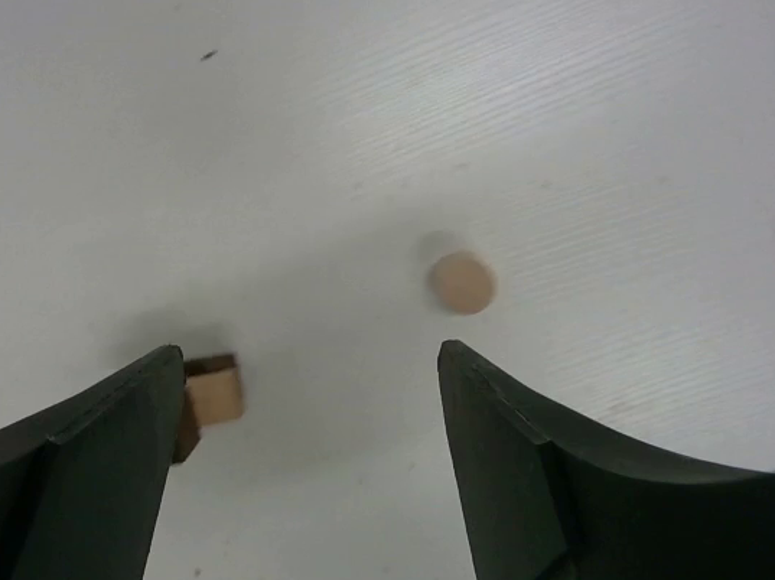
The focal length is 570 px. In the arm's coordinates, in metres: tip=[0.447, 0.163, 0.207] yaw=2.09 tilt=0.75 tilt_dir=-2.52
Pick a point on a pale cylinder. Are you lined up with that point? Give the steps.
Pale cylinder: at (461, 284)
Going straight down, the gripper lands at: (355, 275)
Error right in the image: about 0.056 m
Error up in the image: about -0.001 m
Image right, in the arm's axes = (cos(yaw), sin(yaw)) = (cos(2.09), sin(2.09)) = (-0.496, 0.868)
Image up, in the arm's axes = (-sin(yaw), cos(yaw)) = (-0.868, -0.496)
Move = error right * image right + error up * image up = 0.056 * (-0.496, 0.868) + (-0.001) * (-0.868, -0.496) = (-0.027, 0.049) m
New position = tip + move = (0.447, 0.163) + (-0.027, 0.049) = (0.420, 0.212) m
Distance to move = sqrt((-0.027)^2 + 0.049^2) = 0.056 m
Lined up (within 0.02 m)? 0.056 >= 0.02, so no
